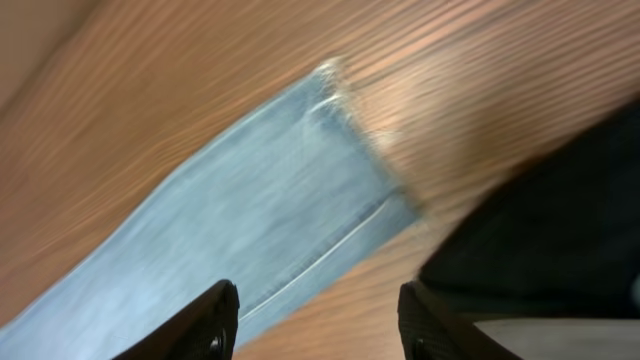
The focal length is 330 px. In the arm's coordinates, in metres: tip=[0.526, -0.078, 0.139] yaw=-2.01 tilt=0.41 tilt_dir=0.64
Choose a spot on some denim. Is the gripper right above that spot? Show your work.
Denim: at (278, 206)
Going straight down, the gripper lands at: (391, 186)
Error right in the image ~ -0.087 m
Error up in the image ~ -0.026 m
Image right, in the arm's axes = (cos(yaw), sin(yaw)) = (cos(-2.01), sin(-2.01)) = (-0.425, -0.905)
Image up, in the arm's axes = (-sin(yaw), cos(yaw)) = (0.905, -0.425)
Move = error right * image right + error up * image up = -0.087 * (-0.425, -0.905) + (-0.026) * (0.905, -0.425) = (0.013, 0.090) m
Target = tip + move = (0.526, -0.078) + (0.013, 0.090) = (0.539, 0.012) m
Length of the move = sqrt(0.013**2 + 0.090**2) = 0.091 m
Lined up (within 0.02 m)? 0.091 >= 0.02, so no
